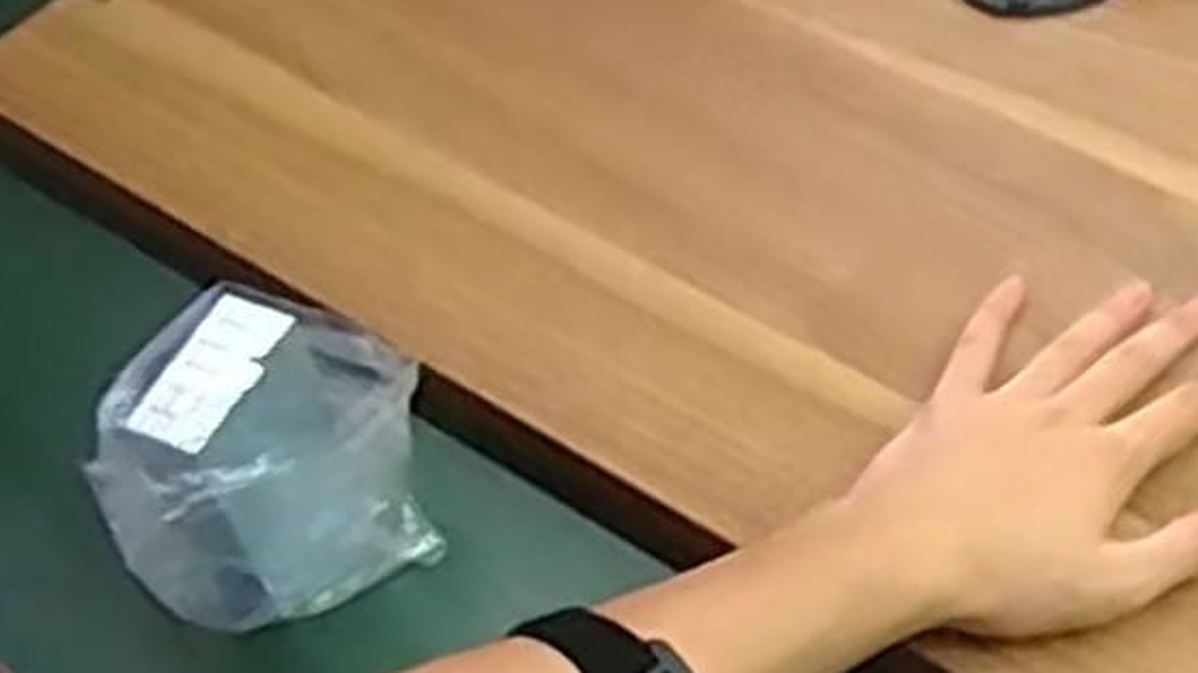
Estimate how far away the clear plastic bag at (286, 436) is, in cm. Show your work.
Edge pixels: (86, 459), (412, 457)
True size ≈ 11.4 cm
Size in the image = √((412 - 86)² + (459 - 457)²) = 326 px
Focal length ≈ 1670 px
Distance from the camera = focal length × true size / size in the image = 1670 × 11.4 / 326 = 58.4 cm
